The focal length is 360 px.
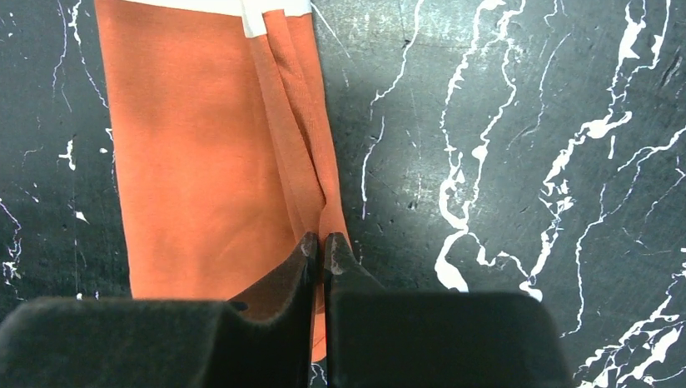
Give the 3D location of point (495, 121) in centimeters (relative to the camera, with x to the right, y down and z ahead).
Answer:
(7.4, -3.5, 17.6)

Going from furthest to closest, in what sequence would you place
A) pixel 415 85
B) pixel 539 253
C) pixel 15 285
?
pixel 15 285 → pixel 539 253 → pixel 415 85

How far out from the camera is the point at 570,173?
0.181 metres

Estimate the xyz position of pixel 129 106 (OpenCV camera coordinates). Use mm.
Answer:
(-103, -42, 173)

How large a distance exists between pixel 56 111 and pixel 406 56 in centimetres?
18.0

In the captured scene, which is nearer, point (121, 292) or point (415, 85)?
point (415, 85)

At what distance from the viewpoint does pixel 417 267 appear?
20.1 centimetres

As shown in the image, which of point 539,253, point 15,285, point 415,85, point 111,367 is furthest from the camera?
point 15,285

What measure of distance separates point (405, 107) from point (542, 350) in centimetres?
15.6

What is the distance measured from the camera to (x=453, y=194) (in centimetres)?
18.7

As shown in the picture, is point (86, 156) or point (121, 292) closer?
point (86, 156)

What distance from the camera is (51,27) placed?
0.172 m

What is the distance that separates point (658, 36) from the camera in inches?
6.35

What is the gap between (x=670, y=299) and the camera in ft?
0.655

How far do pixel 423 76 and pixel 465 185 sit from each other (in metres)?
0.059

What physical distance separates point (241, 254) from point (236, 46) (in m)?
0.103

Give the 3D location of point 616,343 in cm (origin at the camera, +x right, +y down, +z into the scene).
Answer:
(16.1, 8.8, 21.0)

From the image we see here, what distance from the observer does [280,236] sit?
0.188 meters

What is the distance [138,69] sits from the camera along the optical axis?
16.9 centimetres

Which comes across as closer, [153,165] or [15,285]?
[153,165]

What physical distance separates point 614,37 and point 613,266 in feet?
0.386

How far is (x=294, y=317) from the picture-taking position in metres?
0.065

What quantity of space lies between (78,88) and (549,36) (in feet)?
0.747
